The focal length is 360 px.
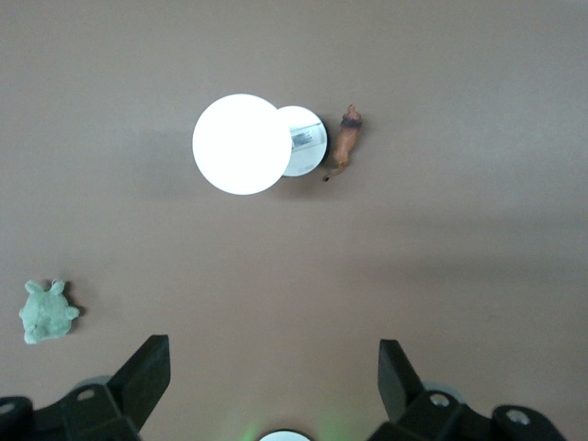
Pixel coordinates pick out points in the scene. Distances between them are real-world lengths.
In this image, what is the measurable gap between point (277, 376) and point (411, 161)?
48.8cm

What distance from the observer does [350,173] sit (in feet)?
2.11

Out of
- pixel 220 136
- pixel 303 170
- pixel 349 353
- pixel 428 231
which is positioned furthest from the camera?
pixel 349 353

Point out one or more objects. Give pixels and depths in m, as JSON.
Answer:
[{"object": "lion statue", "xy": [346, 142], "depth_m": 0.583}]

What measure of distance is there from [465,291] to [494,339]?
115mm

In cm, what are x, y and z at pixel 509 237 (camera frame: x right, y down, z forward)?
(39.0, 2.4, 64.8)

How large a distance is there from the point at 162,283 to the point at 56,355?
0.917ft

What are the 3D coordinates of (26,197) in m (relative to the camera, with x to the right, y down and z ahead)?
(-0.516, -0.050, 0.672)

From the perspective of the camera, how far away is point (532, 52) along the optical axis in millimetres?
598

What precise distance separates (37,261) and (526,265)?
936 millimetres

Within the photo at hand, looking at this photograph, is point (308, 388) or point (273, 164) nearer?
point (273, 164)

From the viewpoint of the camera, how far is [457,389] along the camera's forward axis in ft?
2.29

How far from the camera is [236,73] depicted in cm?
62.2

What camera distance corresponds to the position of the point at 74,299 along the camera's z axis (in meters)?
0.70

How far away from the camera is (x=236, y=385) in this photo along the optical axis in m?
0.72

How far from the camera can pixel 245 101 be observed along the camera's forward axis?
0.41 m

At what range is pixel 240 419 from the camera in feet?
2.40

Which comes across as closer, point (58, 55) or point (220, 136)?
point (220, 136)
